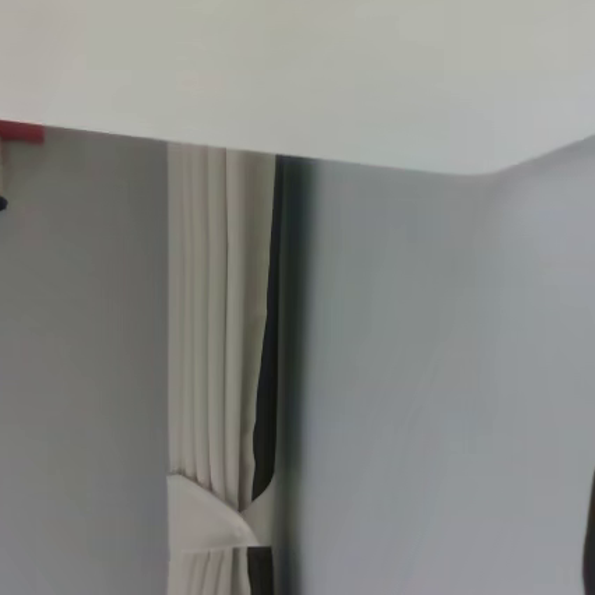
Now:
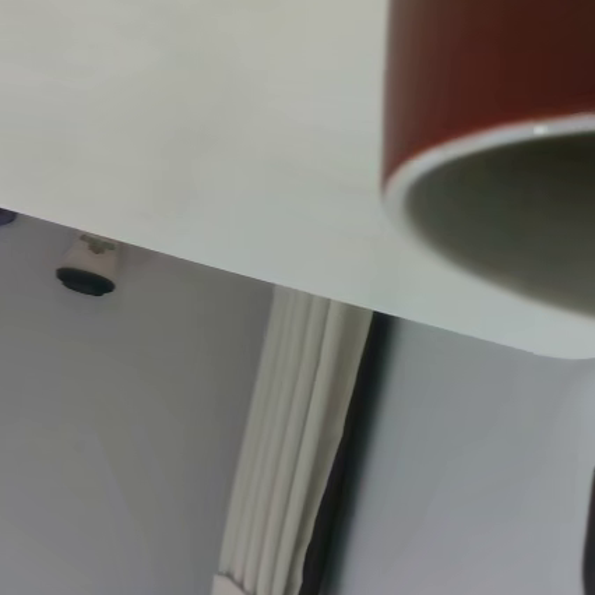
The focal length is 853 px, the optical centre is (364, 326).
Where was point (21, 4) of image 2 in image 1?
out of view
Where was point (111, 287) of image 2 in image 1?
[3, 203]
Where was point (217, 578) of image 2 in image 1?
[169, 479]
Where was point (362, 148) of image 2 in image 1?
out of view
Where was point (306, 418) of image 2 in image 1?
[231, 304]
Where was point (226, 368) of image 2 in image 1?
[141, 269]
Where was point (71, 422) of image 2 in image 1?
out of view
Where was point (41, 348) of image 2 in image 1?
out of view
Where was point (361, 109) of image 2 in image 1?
out of view
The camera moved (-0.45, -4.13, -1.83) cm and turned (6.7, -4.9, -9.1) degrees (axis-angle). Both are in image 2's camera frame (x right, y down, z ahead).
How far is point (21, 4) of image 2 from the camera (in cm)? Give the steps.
Match in image 1: out of view, so can't triangulate
Depth by eye ≈ 28.2 cm
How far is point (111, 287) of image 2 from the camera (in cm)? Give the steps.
Match in image 1: (3, 203)
Lens distortion: small
Corrected for the turn = (3, 203) rotated by (-6.7, 4.9, 9.1) degrees = (105, 258)
Disparity in y = 258 − 287 = -29 px
Pixels from centre = 258 − 326 = -68 px
Depth = (focal length × move down − pixels from centre × move ahead) ÷ disparity = (853 × (-4.13) − (-68) × (-1.83)) ÷ (-29) = (-3522.89 − 124.44) ÷ (-29) = -3647.33 ÷ (-29) = 125.8 cm
